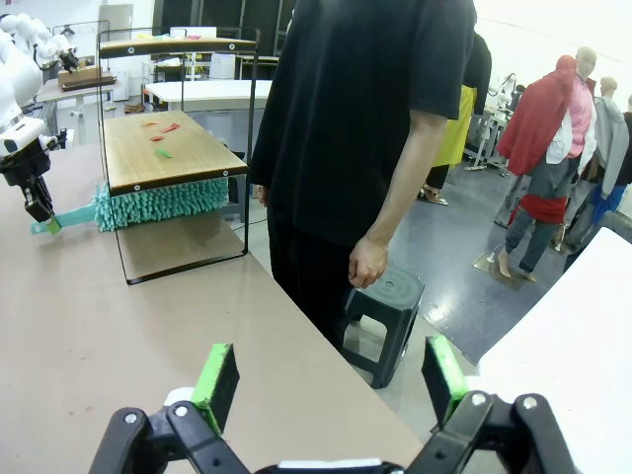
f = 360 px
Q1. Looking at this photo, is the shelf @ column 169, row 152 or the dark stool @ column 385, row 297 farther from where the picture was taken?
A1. Between the shelf @ column 169, row 152 and the dark stool @ column 385, row 297, the more distant from the lens is the dark stool.

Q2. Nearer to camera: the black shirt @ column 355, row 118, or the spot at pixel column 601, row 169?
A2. Of the spot at pixel column 601, row 169 and the black shirt @ column 355, row 118, the one nearer the lens is the black shirt @ column 355, row 118.

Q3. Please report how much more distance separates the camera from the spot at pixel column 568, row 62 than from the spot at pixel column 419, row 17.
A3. With the spot at pixel column 419, row 17 set to zero depth, the spot at pixel column 568, row 62 sits at 1.4 metres.

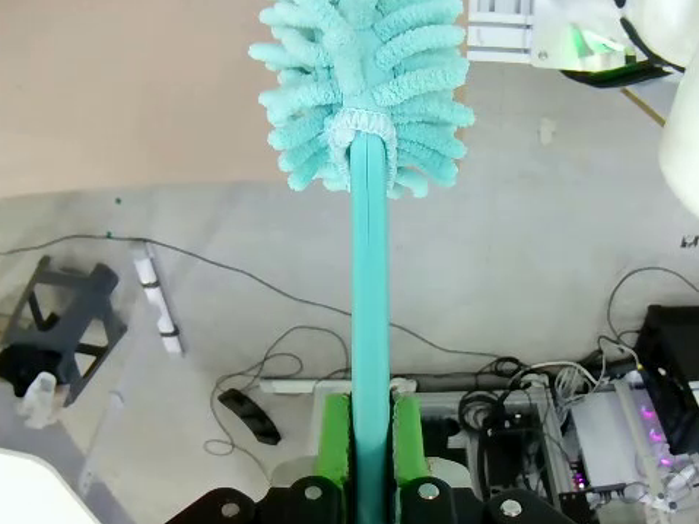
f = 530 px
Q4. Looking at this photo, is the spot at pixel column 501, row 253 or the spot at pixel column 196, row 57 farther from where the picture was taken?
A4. Between the spot at pixel column 501, row 253 and the spot at pixel column 196, row 57, the more distant from the lens is the spot at pixel column 501, row 253.

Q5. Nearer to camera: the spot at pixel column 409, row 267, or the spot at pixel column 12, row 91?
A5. Of the spot at pixel column 12, row 91 and the spot at pixel column 409, row 267, the one nearer the lens is the spot at pixel column 12, row 91.

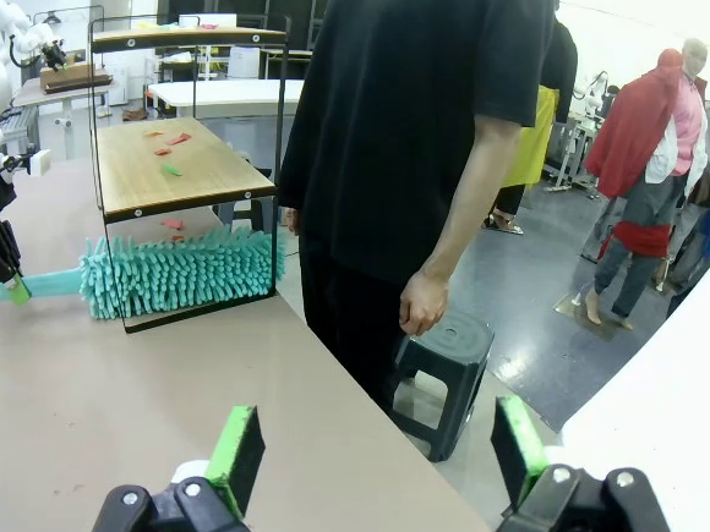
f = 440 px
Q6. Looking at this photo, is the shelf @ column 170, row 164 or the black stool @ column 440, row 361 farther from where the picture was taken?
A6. Between the shelf @ column 170, row 164 and the black stool @ column 440, row 361, the more distant from the lens is the black stool.

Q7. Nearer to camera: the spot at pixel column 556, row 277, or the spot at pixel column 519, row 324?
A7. Of the spot at pixel column 519, row 324 and the spot at pixel column 556, row 277, the one nearer the lens is the spot at pixel column 519, row 324.

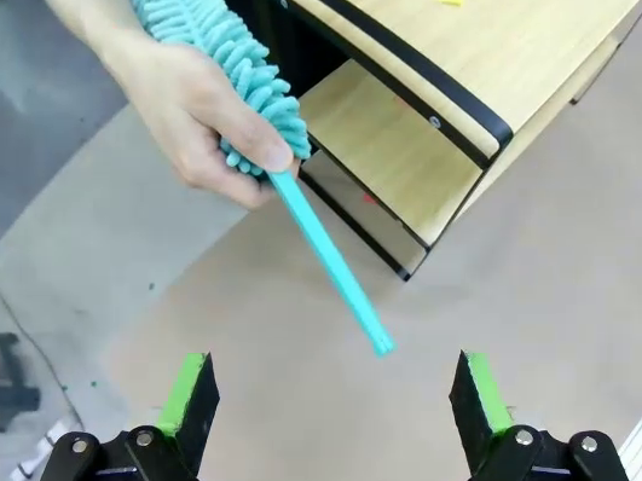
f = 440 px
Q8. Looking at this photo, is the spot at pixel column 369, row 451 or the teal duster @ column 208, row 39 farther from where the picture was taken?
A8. Between the spot at pixel column 369, row 451 and the teal duster @ column 208, row 39, the more distant from the lens is the spot at pixel column 369, row 451.

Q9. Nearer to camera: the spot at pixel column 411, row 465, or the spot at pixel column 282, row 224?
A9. Of the spot at pixel column 282, row 224 and the spot at pixel column 411, row 465, the one nearer the lens is the spot at pixel column 411, row 465.

